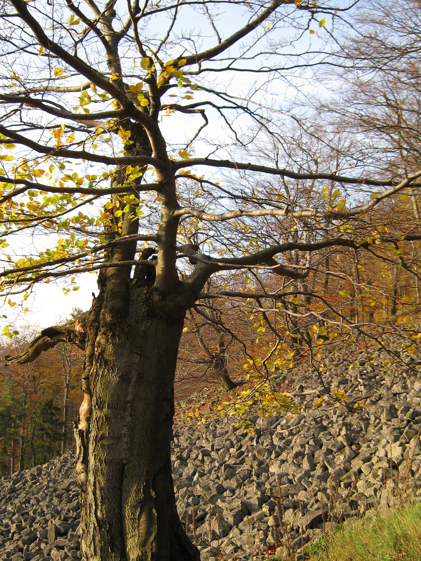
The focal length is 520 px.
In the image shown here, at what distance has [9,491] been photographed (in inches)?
576

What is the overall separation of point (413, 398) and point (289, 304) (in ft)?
17.8

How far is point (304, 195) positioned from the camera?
16.8 ft

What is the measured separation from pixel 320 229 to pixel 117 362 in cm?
189

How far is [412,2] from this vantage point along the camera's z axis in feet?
40.1

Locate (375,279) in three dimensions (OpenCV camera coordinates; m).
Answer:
(3.61, -0.02, 11.14)

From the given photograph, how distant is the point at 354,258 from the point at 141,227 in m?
4.17

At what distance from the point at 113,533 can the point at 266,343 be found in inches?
205

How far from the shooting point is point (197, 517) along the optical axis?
28.8ft

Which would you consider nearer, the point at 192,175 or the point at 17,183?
the point at 17,183

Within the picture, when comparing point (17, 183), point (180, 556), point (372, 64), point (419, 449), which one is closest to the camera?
point (17, 183)

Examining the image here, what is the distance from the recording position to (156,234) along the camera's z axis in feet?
14.4

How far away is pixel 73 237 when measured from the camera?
4.27 m

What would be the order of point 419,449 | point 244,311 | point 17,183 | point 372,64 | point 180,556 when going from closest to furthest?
point 17,183
point 180,556
point 244,311
point 372,64
point 419,449

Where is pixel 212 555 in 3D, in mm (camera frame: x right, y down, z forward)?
(25, 3933, 7213)

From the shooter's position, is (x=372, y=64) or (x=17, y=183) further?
(x=372, y=64)

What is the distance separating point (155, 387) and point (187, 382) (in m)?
4.64

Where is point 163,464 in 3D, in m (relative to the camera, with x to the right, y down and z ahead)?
(-0.36, 1.43, 3.97)

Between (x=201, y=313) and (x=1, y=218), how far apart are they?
1.98 metres

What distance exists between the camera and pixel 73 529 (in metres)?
9.66

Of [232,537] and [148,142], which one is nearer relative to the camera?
[148,142]

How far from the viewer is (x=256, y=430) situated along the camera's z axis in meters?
11.1

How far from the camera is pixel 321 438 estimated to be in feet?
30.7
